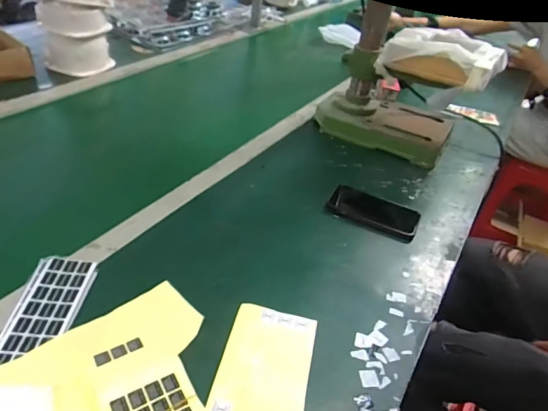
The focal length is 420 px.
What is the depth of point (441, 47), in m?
0.75
